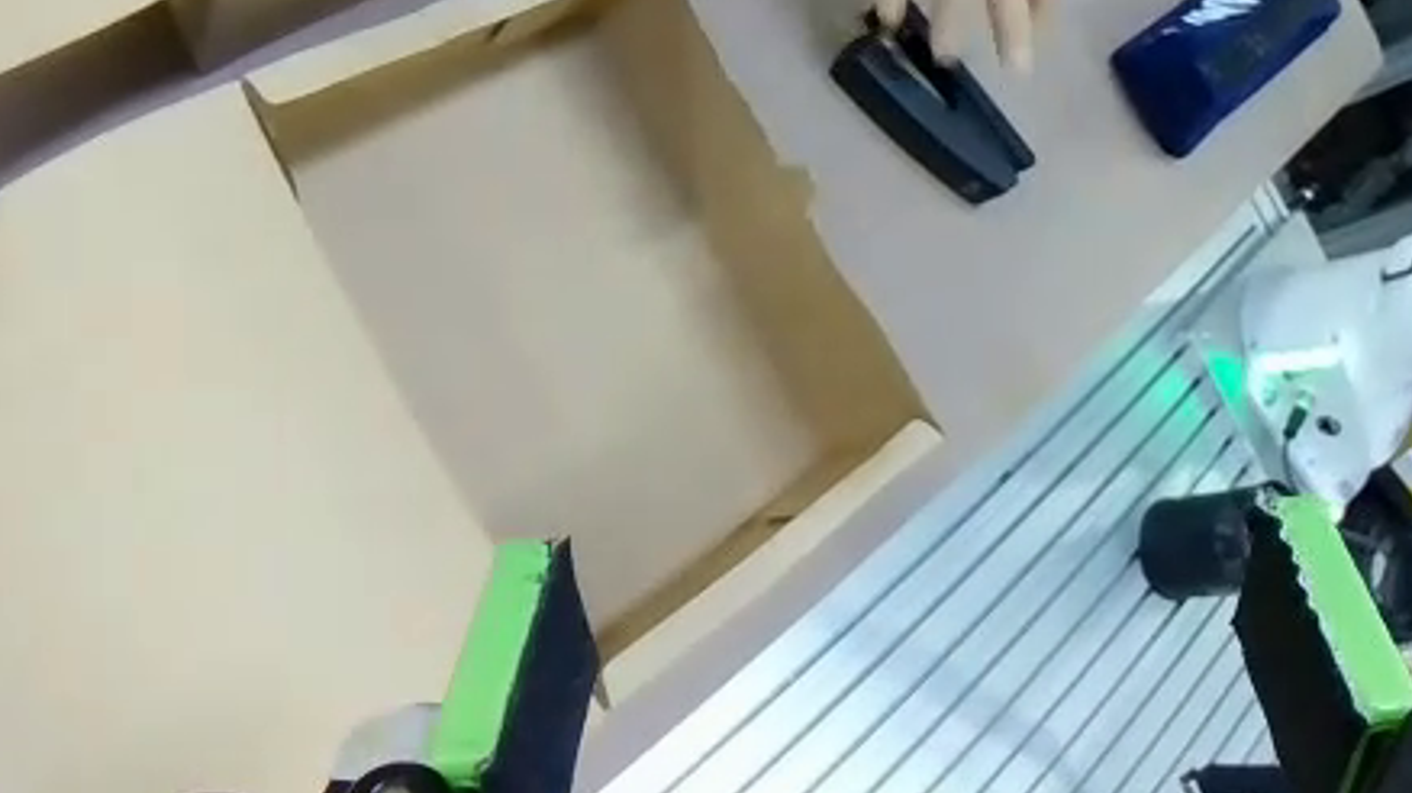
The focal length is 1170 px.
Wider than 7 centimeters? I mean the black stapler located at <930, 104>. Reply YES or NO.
NO

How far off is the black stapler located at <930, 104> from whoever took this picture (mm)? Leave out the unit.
603

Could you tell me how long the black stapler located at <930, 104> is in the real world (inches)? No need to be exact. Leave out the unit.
5

